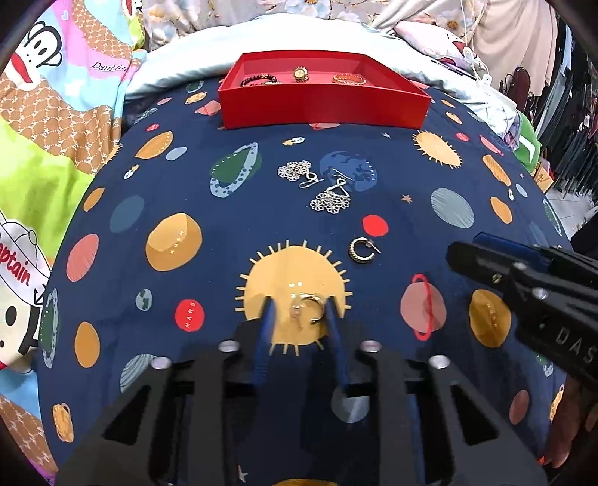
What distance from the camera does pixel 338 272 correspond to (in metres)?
0.138

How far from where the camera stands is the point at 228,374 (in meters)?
0.066

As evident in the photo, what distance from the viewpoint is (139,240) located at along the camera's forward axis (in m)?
0.146

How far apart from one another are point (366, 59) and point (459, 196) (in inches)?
13.37

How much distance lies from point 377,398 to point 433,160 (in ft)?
0.781

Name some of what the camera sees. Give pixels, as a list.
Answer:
- gold hoop earring (309, 307)

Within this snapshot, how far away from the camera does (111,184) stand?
0.183 meters

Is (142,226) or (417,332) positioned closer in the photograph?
(417,332)

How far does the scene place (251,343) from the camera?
0.081 meters

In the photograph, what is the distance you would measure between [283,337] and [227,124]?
215 mm

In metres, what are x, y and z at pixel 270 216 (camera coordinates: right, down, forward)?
(-0.020, -0.019, 0.160)

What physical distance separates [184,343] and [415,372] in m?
0.116

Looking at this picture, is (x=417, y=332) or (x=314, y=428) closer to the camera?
(x=314, y=428)

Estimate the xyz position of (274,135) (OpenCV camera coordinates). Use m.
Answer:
(-0.024, -0.108, 0.214)

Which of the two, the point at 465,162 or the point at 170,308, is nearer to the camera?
the point at 170,308

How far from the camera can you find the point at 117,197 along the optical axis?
0.563ft

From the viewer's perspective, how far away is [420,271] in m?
0.139

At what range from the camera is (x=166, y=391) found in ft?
0.170
